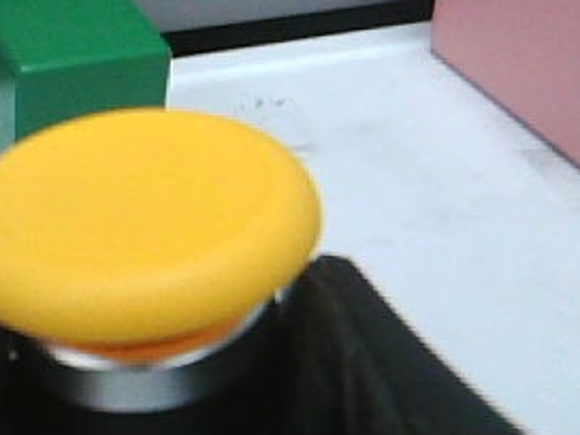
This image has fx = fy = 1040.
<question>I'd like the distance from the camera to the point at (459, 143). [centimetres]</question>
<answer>38.2 centimetres</answer>
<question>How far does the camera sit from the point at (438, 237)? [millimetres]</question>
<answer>337 millimetres</answer>
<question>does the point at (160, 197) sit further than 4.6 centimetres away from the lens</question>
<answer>Yes</answer>
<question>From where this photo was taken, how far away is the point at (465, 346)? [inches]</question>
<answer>11.9 inches</answer>
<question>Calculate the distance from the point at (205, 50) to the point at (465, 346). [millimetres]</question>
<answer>170 millimetres</answer>
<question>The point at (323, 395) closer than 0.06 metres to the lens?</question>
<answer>No</answer>
